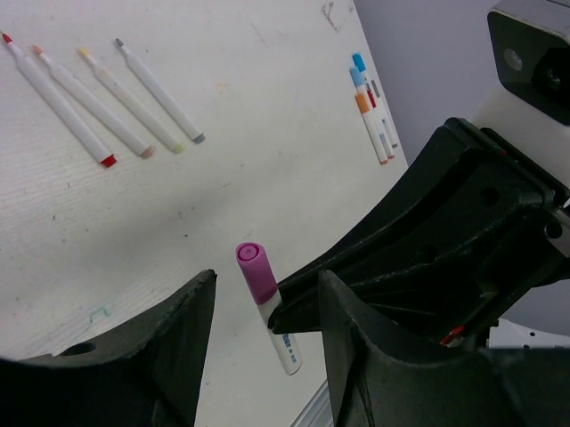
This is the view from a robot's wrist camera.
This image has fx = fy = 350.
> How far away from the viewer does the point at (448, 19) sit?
553 mm
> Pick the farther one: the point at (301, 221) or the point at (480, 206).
the point at (301, 221)
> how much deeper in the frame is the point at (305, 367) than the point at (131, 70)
108 mm
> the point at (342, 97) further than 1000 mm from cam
nope
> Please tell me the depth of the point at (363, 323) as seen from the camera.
87 mm
